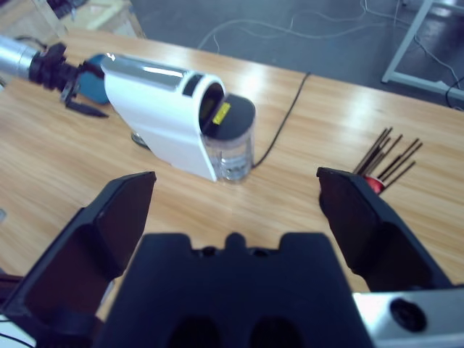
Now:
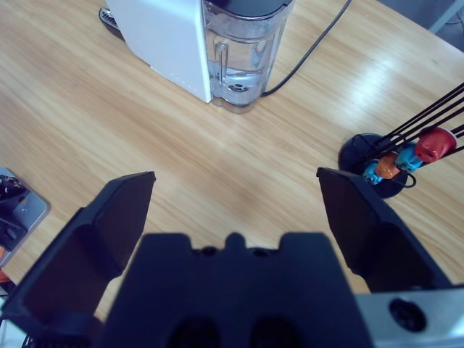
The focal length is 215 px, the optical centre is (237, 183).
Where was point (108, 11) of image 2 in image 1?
[137, 134]
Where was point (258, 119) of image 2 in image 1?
[253, 185]
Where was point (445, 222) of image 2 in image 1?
[421, 235]
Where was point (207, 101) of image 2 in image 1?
[214, 180]
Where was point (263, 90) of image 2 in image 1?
[252, 163]
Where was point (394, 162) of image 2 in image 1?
hidden
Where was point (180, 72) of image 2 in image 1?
[193, 167]
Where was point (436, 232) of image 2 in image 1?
hidden
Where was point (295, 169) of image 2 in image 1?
[288, 217]
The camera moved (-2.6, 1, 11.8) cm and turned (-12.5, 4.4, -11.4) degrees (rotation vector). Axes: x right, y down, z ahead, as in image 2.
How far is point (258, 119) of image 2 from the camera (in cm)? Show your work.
Match in image 1: (253, 185)
Lens distortion: small
Corrected for the turn = (253, 185) rotated by (12.5, -4.4, 11.4) degrees = (241, 139)
Parallax in y = 139 - 119 = 20 px
Pixels from centre = 139 - 183 = -44 px
Depth = (focal length * move down - pixels from centre * move ahead) / parallax = (215 * 1 - (-44) * 11.8) / 20 = (215 - (-519.2)) / 20 = 734.2 / 20 = 36.7 cm
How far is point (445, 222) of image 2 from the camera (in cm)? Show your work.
Match in image 1: (421, 235)
Lens distortion: too large to triangulate
Depth: about 33.4 cm
